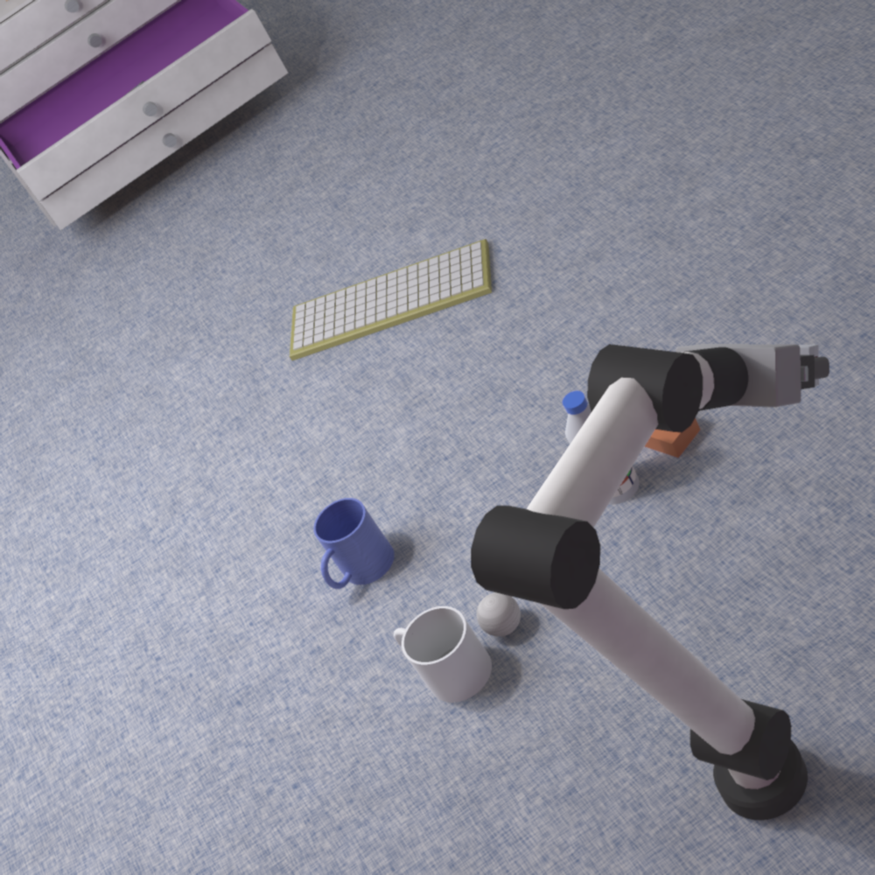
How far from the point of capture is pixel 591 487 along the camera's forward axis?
1356 millimetres

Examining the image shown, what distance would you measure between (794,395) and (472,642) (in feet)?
1.957

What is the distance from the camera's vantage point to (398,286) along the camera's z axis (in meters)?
2.618

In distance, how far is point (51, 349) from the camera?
2.958 meters

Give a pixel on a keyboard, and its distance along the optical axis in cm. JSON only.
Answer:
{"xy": [391, 299], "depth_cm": 260.1}

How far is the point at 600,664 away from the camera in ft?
6.394

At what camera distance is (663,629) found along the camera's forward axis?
4.865ft

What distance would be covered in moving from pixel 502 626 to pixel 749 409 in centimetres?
45.6

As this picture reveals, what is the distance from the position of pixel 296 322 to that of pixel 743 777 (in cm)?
125.6

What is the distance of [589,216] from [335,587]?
789 mm

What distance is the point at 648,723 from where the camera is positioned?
6.111ft

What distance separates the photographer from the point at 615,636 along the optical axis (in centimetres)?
140.7

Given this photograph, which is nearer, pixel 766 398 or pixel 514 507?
pixel 514 507

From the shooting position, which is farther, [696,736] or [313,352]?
[313,352]

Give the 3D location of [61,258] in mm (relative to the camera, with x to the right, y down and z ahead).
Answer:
(-755, -360, 3173)

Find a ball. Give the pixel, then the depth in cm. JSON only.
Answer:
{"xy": [498, 614], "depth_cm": 200.4}

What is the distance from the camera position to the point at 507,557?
1.302 meters

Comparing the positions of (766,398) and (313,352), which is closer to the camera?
(766,398)

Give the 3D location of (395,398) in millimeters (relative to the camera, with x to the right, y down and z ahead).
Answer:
(-65, -60, 2453)
